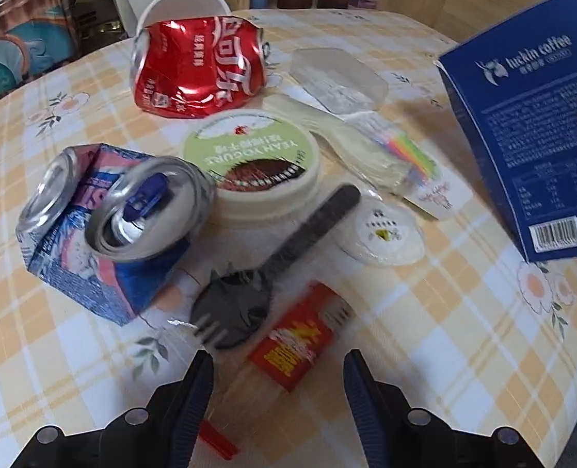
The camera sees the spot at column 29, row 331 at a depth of 11.4 cm.
